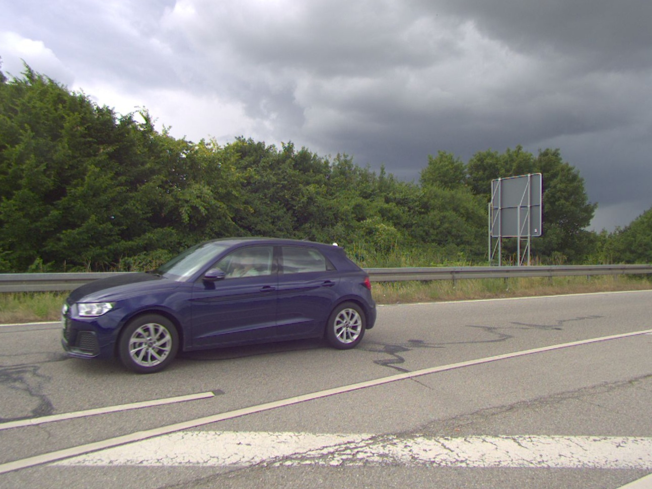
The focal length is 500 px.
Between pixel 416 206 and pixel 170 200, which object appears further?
pixel 416 206

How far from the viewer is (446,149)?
35.6 metres

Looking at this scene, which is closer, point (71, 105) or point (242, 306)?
point (242, 306)

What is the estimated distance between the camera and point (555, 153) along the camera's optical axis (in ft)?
110

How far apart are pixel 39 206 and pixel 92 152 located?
3.04 metres

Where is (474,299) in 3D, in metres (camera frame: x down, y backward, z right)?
(1.22, -11.52, 3.36)

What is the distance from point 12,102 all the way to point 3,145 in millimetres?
1239

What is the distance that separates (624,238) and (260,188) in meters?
29.4

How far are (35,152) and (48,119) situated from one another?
123 centimetres

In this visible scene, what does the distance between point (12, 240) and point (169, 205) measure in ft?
18.5

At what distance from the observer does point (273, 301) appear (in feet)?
19.5

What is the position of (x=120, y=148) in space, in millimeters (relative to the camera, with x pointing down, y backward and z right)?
(-3147, -16620, -7047)

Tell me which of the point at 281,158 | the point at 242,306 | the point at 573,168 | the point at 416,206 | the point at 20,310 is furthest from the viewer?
the point at 573,168

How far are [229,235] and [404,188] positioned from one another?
465 inches

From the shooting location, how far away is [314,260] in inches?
274

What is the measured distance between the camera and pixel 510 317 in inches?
368

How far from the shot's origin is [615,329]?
330 inches

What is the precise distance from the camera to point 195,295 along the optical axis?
571cm

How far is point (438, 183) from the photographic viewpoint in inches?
1312

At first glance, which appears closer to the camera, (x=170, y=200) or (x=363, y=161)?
(x=170, y=200)

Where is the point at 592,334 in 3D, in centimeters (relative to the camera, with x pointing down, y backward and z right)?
(132, -790, 410)

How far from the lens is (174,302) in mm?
5783

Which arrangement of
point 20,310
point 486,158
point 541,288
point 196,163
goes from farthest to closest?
point 486,158
point 196,163
point 541,288
point 20,310
